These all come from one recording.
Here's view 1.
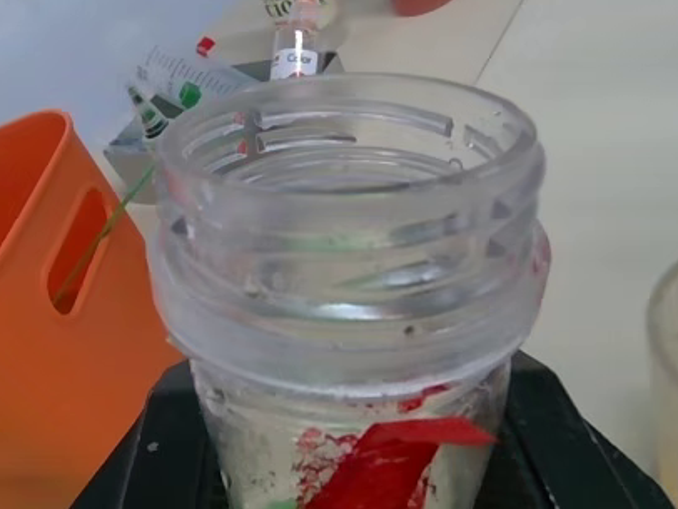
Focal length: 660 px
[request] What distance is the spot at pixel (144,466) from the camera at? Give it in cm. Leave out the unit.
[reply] 6.2
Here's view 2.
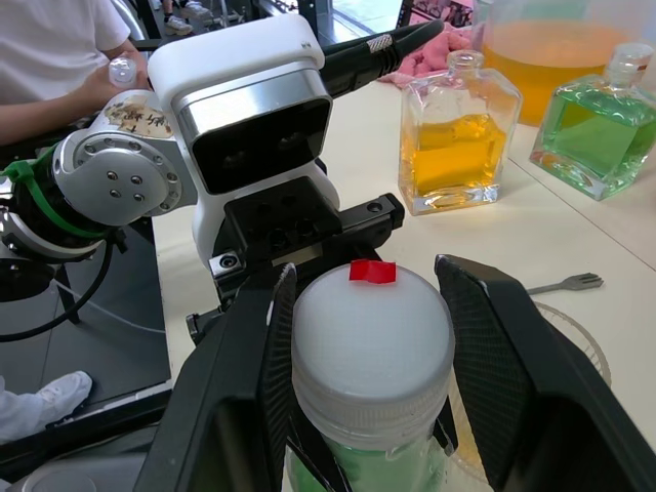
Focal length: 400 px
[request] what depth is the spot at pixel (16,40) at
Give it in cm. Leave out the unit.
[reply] 82.1
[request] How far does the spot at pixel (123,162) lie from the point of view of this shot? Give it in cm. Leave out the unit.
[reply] 20.5
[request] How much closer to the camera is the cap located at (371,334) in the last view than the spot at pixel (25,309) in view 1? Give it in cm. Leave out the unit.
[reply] 17.2
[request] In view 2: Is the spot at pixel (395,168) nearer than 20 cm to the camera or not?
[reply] no
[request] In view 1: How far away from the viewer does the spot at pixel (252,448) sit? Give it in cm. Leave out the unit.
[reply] 6.3
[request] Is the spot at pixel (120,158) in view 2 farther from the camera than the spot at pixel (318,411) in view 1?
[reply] yes
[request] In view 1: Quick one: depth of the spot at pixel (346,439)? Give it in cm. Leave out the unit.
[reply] 6.1
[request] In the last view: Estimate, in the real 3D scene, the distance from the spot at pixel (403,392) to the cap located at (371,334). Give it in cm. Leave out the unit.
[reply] 1.4
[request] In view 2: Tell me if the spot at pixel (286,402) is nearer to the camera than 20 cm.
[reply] yes
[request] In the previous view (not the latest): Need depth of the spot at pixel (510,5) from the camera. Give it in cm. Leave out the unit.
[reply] 54.1
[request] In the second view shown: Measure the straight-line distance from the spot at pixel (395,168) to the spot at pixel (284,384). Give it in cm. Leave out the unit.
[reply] 40.3
